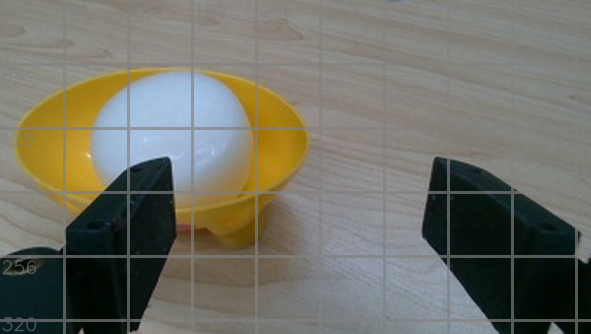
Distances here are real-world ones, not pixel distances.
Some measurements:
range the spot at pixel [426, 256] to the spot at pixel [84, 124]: 17.5 cm
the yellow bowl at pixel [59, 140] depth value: 16.8 cm
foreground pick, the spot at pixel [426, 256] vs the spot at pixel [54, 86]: The spot at pixel [426, 256]
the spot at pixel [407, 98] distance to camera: 24.1 cm
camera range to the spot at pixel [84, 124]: 17.5 cm
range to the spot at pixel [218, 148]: 14.4 cm
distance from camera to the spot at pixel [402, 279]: 17.7 cm
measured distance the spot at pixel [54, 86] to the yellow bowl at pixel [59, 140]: 11.0 cm
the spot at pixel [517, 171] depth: 21.1 cm
